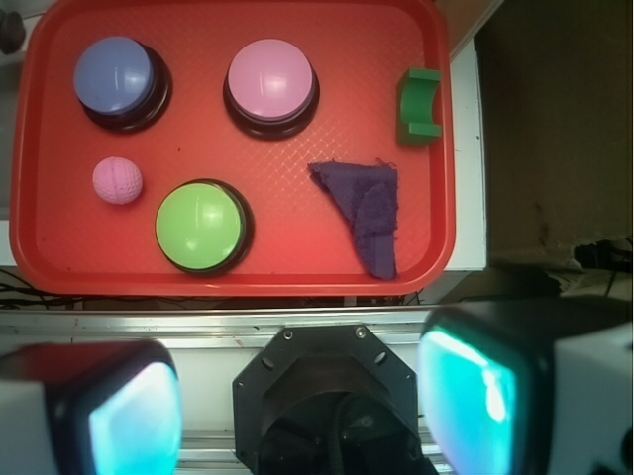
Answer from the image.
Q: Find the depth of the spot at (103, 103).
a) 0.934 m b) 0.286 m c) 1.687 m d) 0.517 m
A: b)
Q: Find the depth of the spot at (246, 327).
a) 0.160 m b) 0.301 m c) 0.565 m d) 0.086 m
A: b)
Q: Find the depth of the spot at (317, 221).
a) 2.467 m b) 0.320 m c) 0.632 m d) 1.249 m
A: b)
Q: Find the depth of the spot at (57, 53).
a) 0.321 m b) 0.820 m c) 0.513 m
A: a)
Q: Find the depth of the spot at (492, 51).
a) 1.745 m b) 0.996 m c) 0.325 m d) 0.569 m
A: c)
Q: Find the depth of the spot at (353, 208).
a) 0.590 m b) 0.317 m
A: b)
